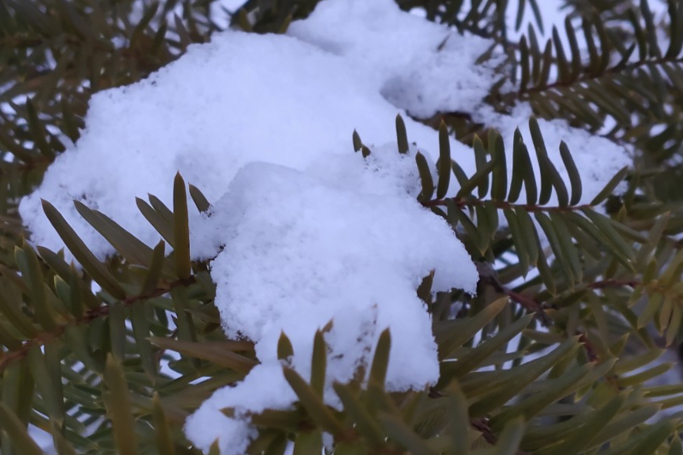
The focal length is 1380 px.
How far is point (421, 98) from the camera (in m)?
0.356
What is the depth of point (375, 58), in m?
0.354
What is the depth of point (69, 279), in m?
0.319
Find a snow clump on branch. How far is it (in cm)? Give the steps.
Position in the image: (300, 187)
Endpoints: (40, 239), (608, 140)
Size in pixels = √((608 − 40)² + (239 − 140)²) = 577 px
Actual size ≈ 14.0 cm
Depth = focal length × actual size ÷ size in pixels = 1380 × 14.0 ÷ 577 = 33.5 cm
